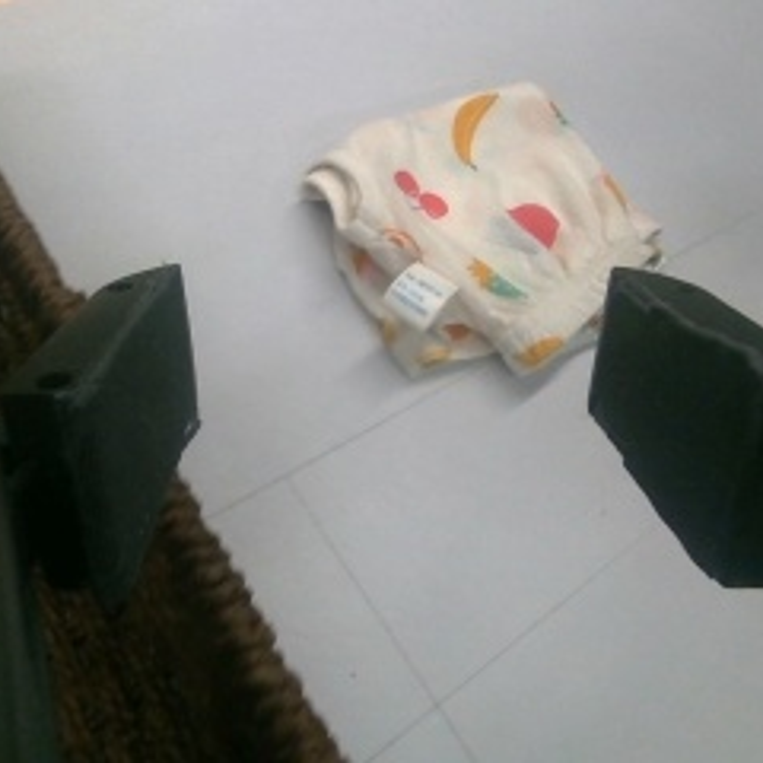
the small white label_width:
1.9 cm
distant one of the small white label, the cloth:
the cloth
